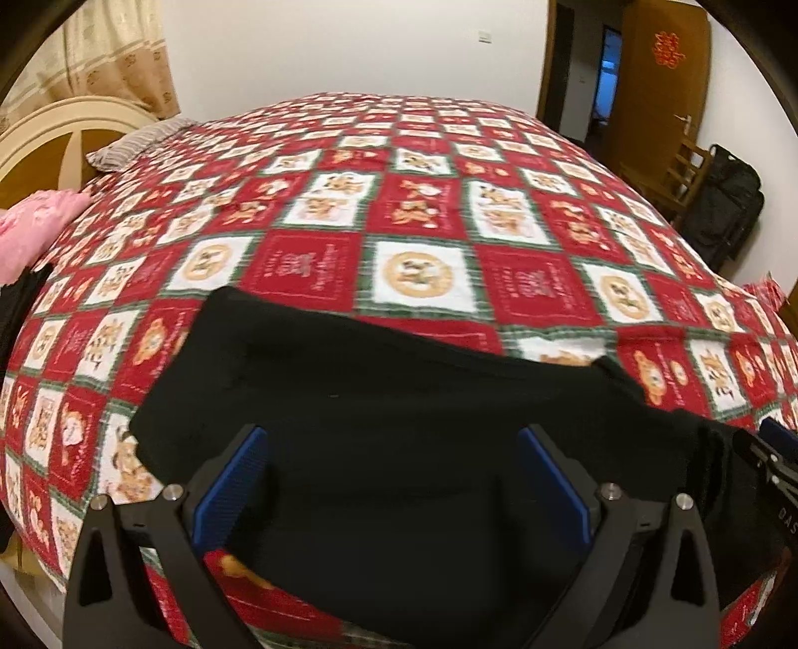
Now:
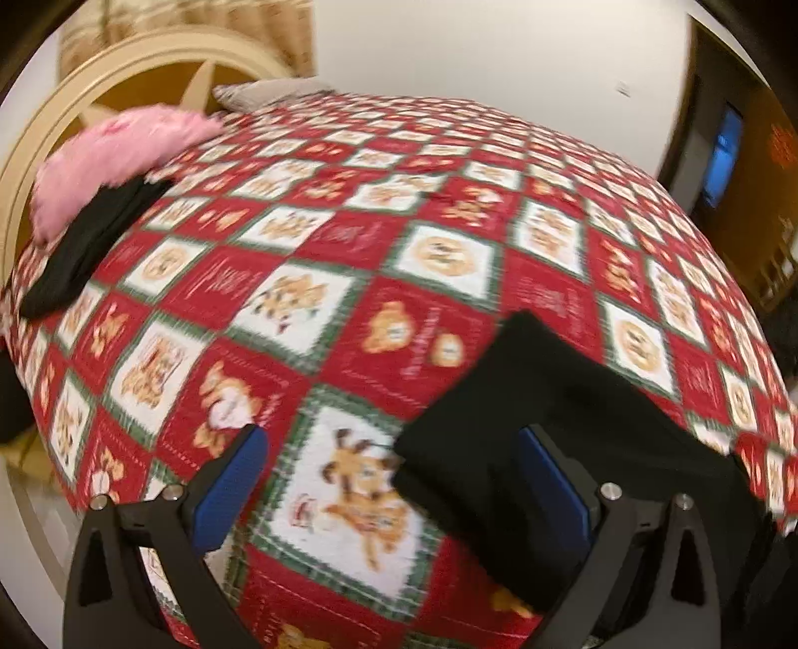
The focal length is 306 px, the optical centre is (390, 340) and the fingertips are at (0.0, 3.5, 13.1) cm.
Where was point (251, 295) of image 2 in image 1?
[86, 347]
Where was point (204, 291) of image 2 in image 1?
[64, 354]
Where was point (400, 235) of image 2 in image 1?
[182, 257]
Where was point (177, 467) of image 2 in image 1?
[58, 485]
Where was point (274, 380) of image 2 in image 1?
[89, 404]
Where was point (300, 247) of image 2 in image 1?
[118, 296]
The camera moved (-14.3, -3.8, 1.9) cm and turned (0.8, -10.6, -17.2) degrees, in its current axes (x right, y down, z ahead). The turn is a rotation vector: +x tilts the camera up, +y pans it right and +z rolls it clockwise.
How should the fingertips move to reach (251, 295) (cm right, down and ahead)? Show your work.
In image 1: (86, 347)
Lens distortion: too large to triangulate
Estimated depth ≈ 21.9 cm
Right of the camera ≈ -10.8 cm
Down from the camera ≈ -3.5 cm
From the fingertips = (right, down, depth) - fingertips = (-10.8, -3.5, 21.9) - (0.0, 3.5, 13.1) = (-10.8, -7.0, 8.8) cm
If I closed now, would that point be between the fingertips? no
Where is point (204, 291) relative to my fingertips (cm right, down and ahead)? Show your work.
In image 1: (64, 354)
Lens distortion: too large to triangulate
Estimated depth ≈ 22.1 cm
Right of the camera ≈ -15.6 cm
Down from the camera ≈ -4.1 cm
From the fingertips = (right, down, depth) - fingertips = (-15.6, -4.1, 22.1) - (0.0, 3.5, 13.1) = (-15.6, -7.6, 9.0) cm
If I closed now, would that point be between the fingertips? no
